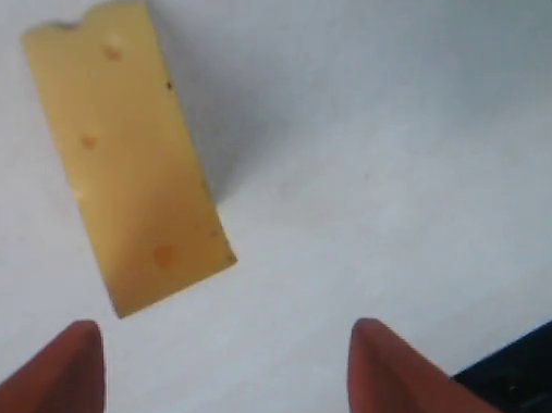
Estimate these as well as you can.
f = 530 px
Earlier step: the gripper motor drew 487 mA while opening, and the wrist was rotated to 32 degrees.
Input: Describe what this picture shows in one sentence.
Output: A yellow, rectangular piece that looks like cheese lies on a whitish surface, with two reddish-brown gripper fingers at the bottom edge and something black in the lower right corner.
Input: How far is the yellow-orange cheese located at x=125, y=155 from where the fingertips are? (Unit: m)
Output: Distance from the fingertips to the yellow-orange cheese located at x=125, y=155: 0.052 metres.
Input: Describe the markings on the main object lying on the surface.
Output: It has a few darker orange-brown spots, like the holes in cheese.
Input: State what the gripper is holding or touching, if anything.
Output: The gripper's fingers are apart and don't appear to be holding anything.
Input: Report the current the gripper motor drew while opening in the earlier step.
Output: 487 mA
